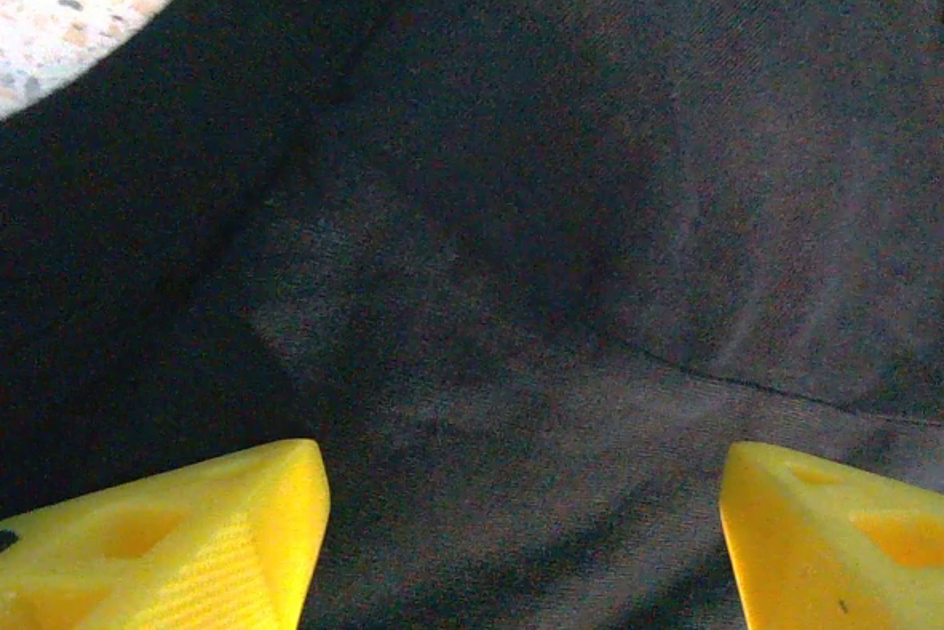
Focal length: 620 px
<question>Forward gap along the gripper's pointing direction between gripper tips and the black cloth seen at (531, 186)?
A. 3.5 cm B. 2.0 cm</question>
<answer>A.</answer>
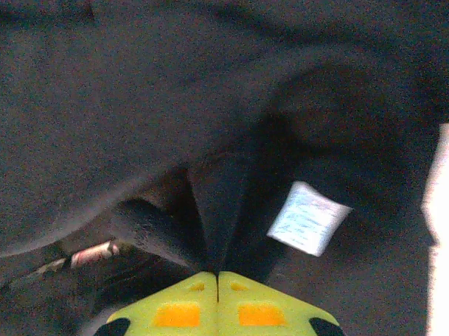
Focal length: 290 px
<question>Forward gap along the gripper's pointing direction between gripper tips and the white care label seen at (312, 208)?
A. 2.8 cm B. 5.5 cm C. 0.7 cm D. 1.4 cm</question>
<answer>B.</answer>
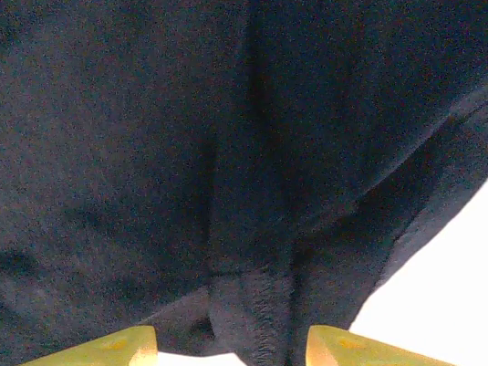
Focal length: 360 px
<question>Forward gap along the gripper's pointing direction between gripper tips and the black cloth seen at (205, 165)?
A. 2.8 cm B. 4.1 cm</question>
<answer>B.</answer>
